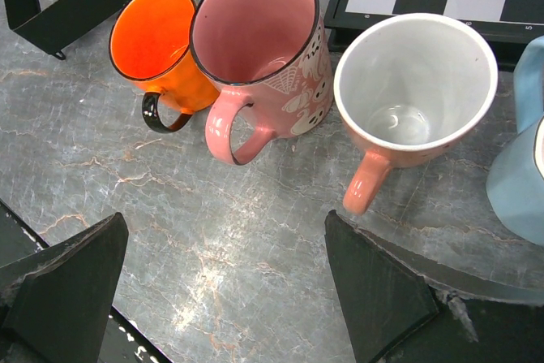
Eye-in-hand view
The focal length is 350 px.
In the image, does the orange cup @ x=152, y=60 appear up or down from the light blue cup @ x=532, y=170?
up

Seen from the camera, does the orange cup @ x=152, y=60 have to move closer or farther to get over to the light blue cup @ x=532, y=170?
closer

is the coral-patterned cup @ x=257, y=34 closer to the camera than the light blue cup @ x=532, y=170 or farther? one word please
farther

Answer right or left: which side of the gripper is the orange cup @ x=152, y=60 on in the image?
left

